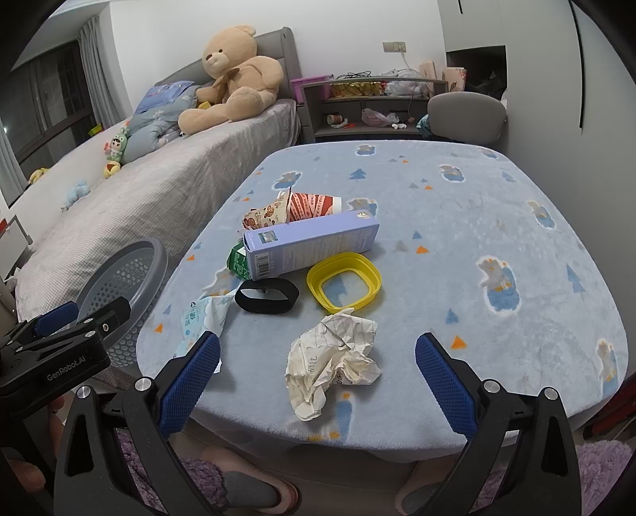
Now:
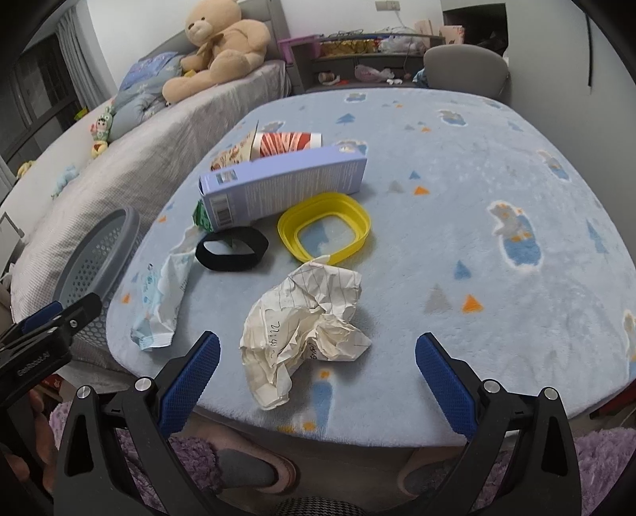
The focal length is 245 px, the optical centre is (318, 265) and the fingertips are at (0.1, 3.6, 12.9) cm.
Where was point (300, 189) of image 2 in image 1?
[325, 249]
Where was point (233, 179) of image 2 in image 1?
[274, 240]
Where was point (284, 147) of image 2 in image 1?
[311, 209]
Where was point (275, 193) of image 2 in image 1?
[305, 252]
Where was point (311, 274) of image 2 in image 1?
[340, 322]
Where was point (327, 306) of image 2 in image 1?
[351, 345]
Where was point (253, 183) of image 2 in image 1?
[290, 244]
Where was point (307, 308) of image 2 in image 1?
[336, 346]
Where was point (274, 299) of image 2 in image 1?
[311, 339]
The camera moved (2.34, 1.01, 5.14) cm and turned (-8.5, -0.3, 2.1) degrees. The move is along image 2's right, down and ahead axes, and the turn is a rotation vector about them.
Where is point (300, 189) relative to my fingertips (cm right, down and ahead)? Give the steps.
Same point in image 1: (325, 249)
Lens distortion: small
With the camera's turn undone = (325, 249) rotated by (8.5, 0.3, -2.1) degrees = (325, 212)
Shift in x = 325 − 300 = 25 px
Pixels from centre = 325 − 318 = 7 px
Depth = (focal length × move right − pixels from centre × move ahead) / shift = (245 × 2.34 − 7 × 5.14) / 25 = (573.3 − 35.98) / 25 = 537.32 / 25 = 21.5 cm
Right of the camera ≈ -1.6 cm
Down from the camera ≈ -7.0 cm
From the fingertips = (right, down, depth) − fingertips = (-1.6, -7.0, 21.5) − (0.1, 3.6, 12.9) = (-1.7, -10.6, 8.6) cm
Would the fingertips close on that exact spot? no
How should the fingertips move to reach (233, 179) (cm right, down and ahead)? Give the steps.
Same point in image 1: (274, 240)
Lens distortion: too large to triangulate
Estimated depth ≈ 17.5 cm
Right of the camera ≈ -6.6 cm
Down from the camera ≈ -6.8 cm
From the fingertips = (right, down, depth) − fingertips = (-6.6, -6.8, 17.5) − (0.1, 3.6, 12.9) = (-6.7, -10.4, 4.6) cm
Would the fingertips close on that exact spot? no
